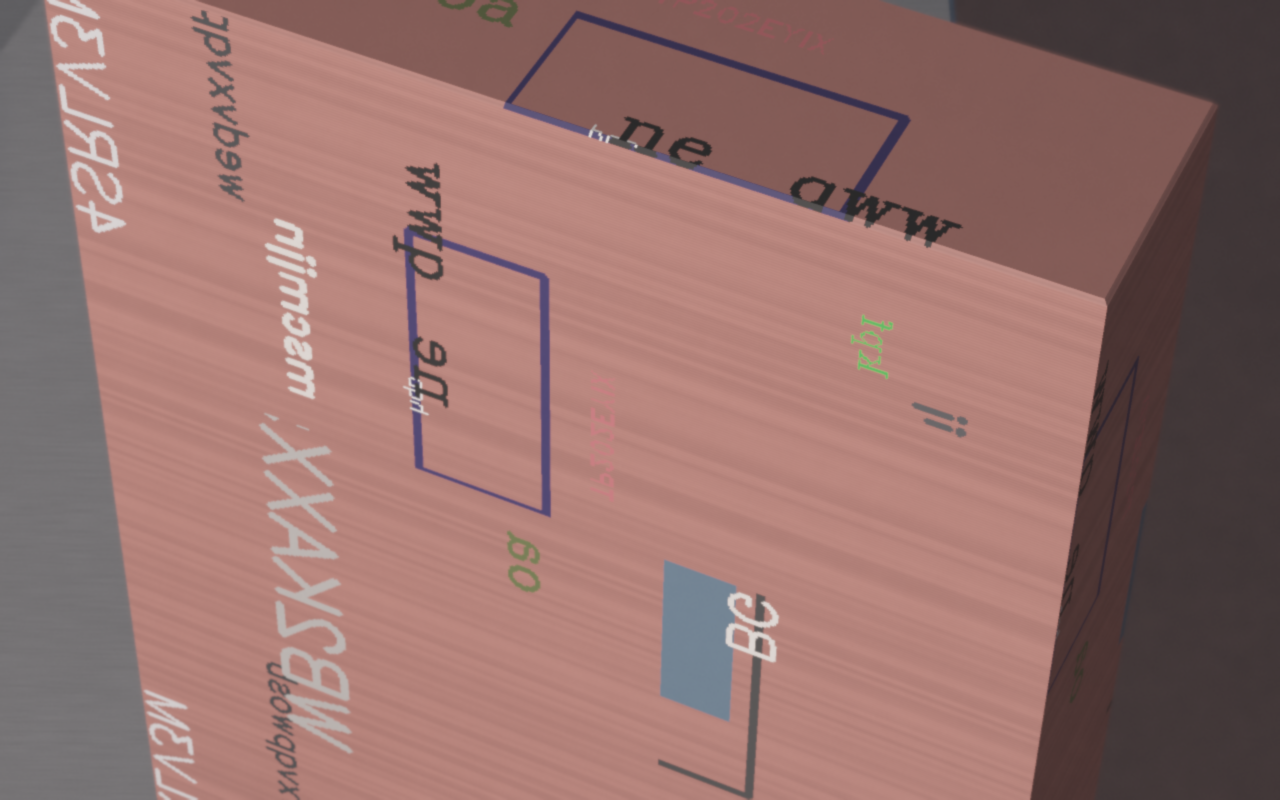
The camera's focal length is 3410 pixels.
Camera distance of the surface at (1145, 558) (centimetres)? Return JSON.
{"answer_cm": 188.4}
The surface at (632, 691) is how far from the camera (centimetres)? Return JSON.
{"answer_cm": 65.8}
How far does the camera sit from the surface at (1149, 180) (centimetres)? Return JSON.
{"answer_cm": 55.5}
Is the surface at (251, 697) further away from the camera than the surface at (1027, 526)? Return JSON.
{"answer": true}
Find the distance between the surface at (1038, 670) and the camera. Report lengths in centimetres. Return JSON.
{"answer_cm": 60.1}
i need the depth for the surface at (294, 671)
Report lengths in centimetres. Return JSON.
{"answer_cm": 70.5}
